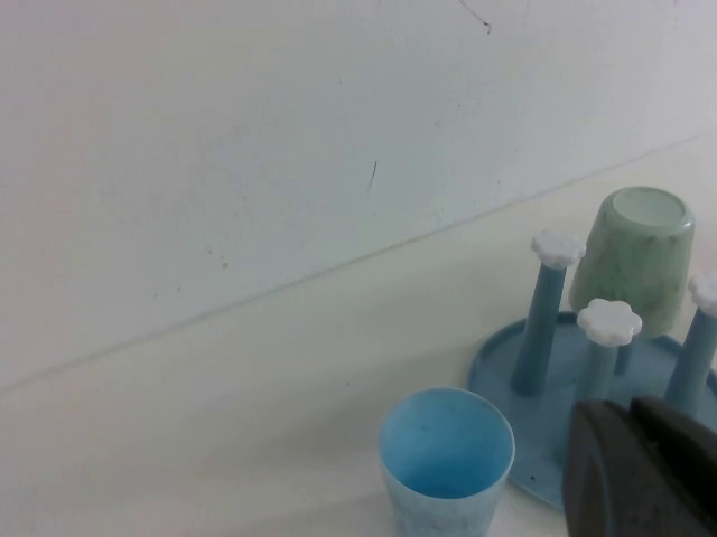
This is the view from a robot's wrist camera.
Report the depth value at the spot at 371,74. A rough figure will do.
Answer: 558 mm.
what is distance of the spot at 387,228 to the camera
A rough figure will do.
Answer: 672 mm.
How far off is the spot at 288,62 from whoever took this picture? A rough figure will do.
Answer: 518 mm.
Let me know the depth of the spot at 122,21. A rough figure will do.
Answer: 445 mm.
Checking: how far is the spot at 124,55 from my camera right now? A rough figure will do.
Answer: 461 mm.
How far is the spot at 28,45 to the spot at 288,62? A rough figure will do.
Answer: 179 mm.
